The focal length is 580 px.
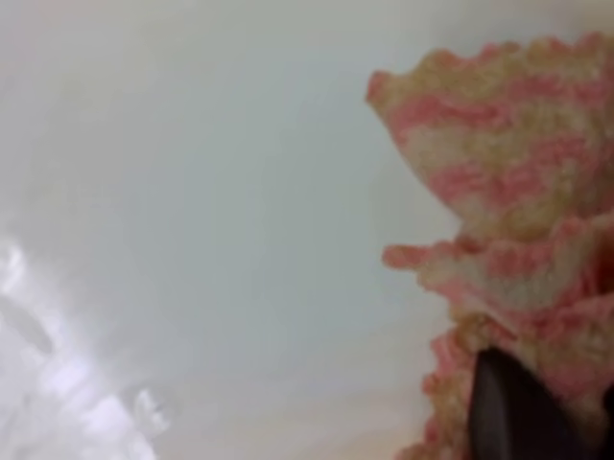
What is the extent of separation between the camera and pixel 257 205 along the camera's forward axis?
0.482ft

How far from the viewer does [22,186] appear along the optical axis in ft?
0.534

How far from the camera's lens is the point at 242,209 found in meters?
0.148

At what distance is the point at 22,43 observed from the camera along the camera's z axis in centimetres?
15.8

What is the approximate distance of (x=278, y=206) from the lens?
5.72 inches
